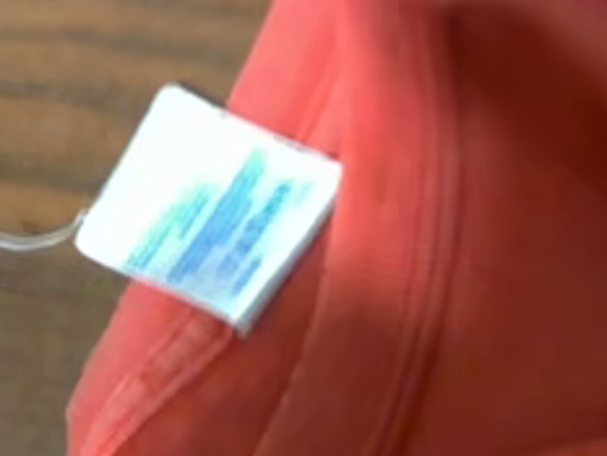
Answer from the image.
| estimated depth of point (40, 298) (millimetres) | 145 |
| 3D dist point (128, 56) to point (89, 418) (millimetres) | 67 |
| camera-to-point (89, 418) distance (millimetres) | 134 |
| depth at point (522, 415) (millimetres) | 131 |
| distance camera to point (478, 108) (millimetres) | 142 |
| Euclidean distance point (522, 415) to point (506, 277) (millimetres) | 22 |
